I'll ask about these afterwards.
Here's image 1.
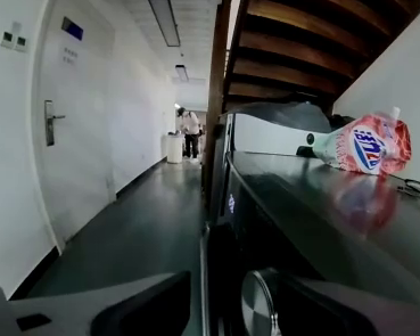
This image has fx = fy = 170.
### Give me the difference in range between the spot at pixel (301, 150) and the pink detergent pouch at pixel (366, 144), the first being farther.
37 cm

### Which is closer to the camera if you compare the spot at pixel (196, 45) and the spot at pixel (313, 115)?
The spot at pixel (313, 115)

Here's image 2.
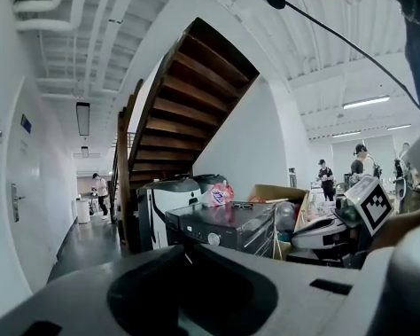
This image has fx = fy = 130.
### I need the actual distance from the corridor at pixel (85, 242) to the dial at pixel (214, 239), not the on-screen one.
287 cm

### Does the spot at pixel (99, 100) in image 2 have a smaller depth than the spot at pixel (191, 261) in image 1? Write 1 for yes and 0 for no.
0

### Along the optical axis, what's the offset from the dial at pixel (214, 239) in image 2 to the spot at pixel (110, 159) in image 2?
308 cm

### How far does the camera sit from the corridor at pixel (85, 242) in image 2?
167 cm

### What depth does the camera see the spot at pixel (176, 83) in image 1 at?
461 cm

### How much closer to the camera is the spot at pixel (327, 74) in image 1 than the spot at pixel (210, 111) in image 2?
62 cm

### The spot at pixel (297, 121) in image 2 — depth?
221 cm

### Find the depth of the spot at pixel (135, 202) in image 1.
212 cm

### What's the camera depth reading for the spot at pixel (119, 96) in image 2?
156 cm

